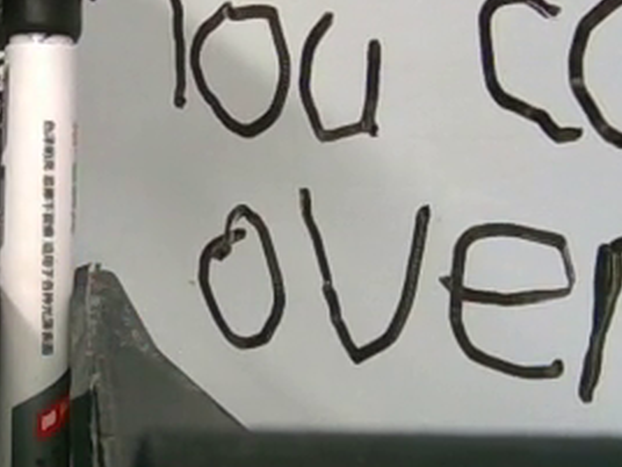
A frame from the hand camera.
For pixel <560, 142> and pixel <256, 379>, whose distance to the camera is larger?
Pixel <256, 379>.
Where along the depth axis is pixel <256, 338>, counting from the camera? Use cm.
Somewhere near 26.3 centimeters.
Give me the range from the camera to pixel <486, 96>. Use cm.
23.0 centimeters.
